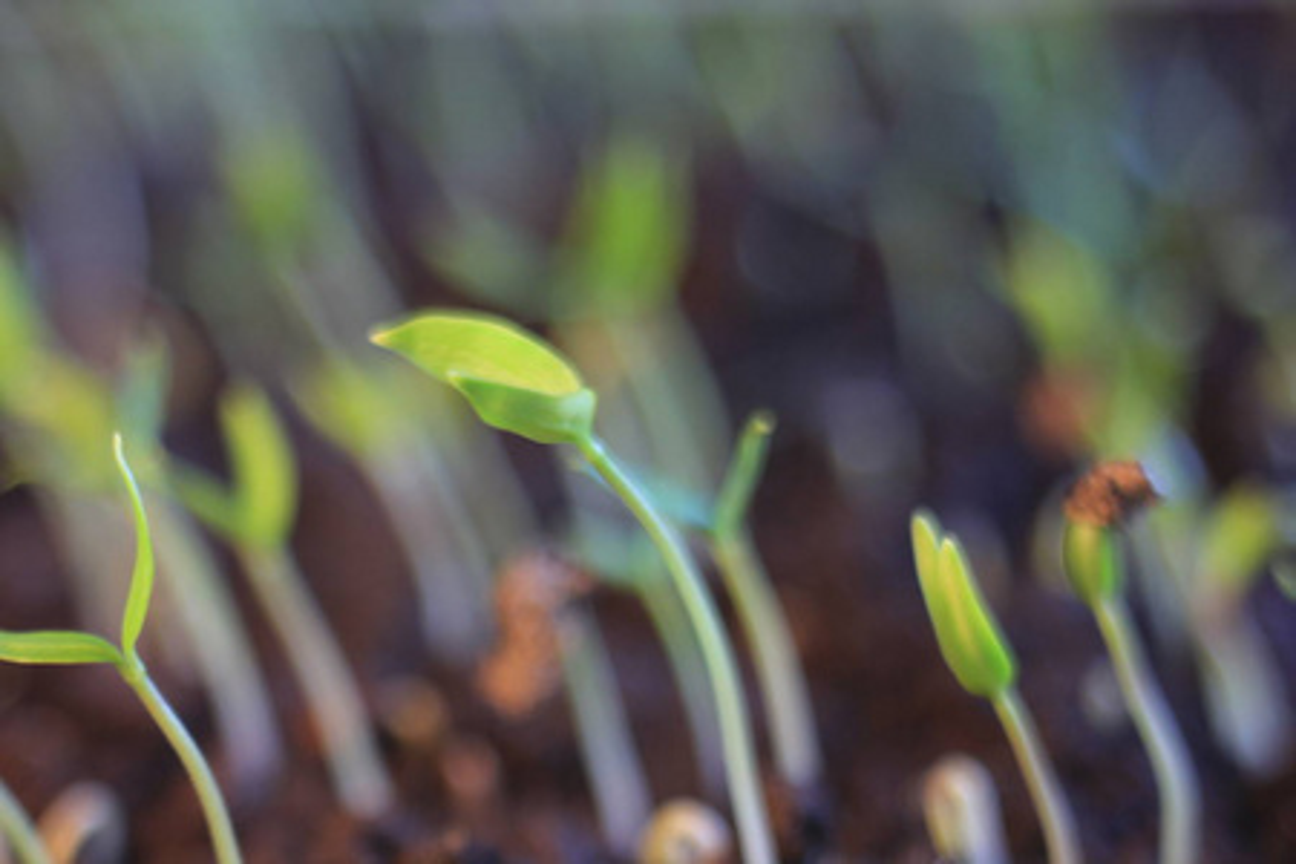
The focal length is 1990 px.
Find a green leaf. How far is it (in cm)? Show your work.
Position in the image: (499, 372)
Opposite edges: (381, 329), (591, 421)
Span in the image = sqrt((591 - 381)^2 + (421 - 329)^2) = 229 px
Real span: about 1.4 cm
Distance = focal length * real span / span in the image = 1990 * 1.4 / 229 = 12.2 cm
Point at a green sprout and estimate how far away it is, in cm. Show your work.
Position in the image: (283, 586)
Opposite edges: (223, 398), (372, 813)
Span in the image = sqrt((372 - 223)^2 + (813 - 398)^2) = 441 px
Real span: about 3.5 cm
Distance = focal length * real span / span in the image = 1990 * 3.5 / 441 = 15.8 cm
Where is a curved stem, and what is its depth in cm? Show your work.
Position in the image: (321, 681)
Opposite edges: (266, 551), (378, 810)
Span in the image = sqrt((378 - 266)^2 + (810 - 551)^2) = 282 px
Real span: about 2.3 cm
Distance = focal length * real span / span in the image = 1990 * 2.3 / 282 = 16.2 cm
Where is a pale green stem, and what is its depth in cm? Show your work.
Position in the image: (669, 637)
Opposite edges: (571, 473), (724, 784)
Span in the image = sqrt((724 - 571)^2 + (784 - 473)^2) = 347 px
Real span: about 2.8 cm
Distance = focal length * real span / span in the image = 1990 * 2.8 / 347 = 16.1 cm
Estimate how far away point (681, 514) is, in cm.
13.3
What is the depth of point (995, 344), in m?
0.21
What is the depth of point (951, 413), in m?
0.21
